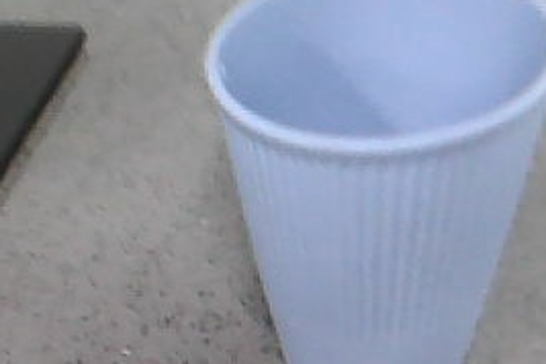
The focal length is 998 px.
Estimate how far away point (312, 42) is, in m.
0.28
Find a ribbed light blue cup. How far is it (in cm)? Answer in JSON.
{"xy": [387, 168], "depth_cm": 21.8}
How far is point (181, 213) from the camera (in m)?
0.38
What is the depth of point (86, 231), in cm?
37.9
